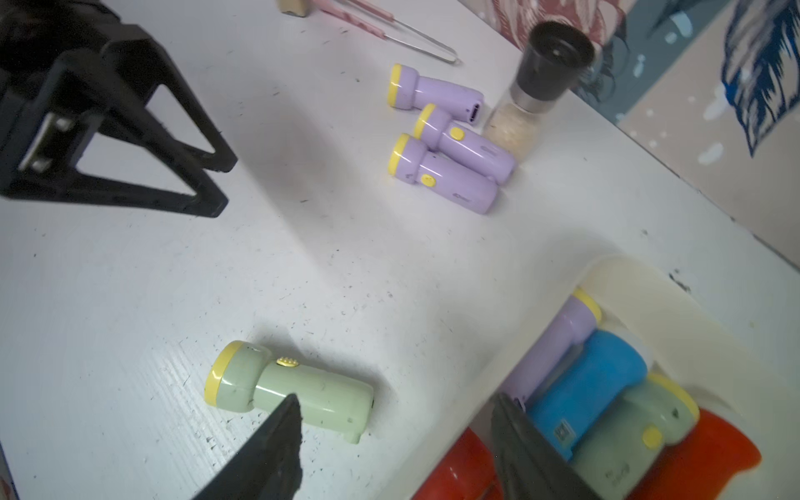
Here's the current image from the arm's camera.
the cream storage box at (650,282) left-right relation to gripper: right
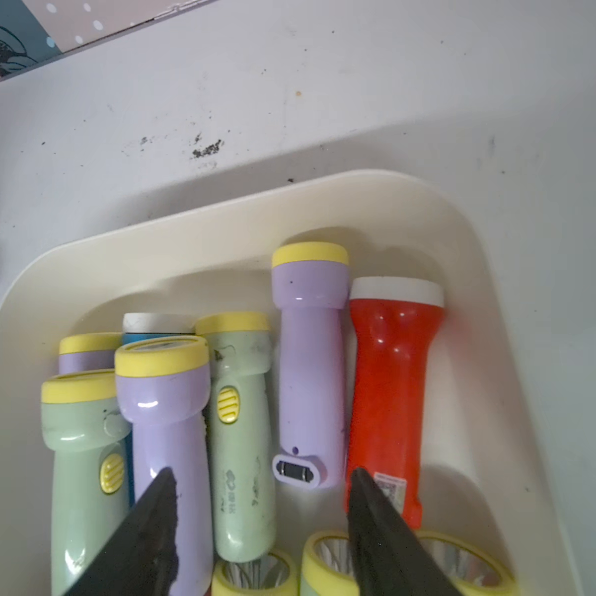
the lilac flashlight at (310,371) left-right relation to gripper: right
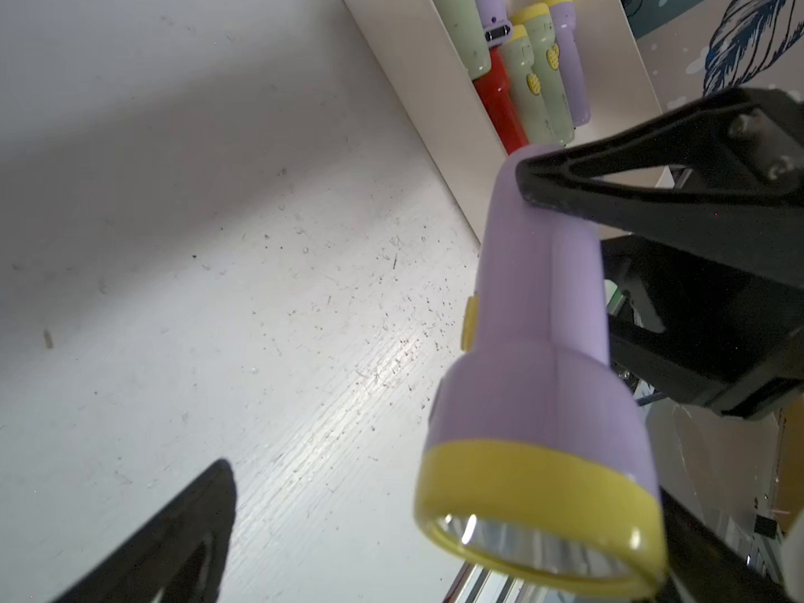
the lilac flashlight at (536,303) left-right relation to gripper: right
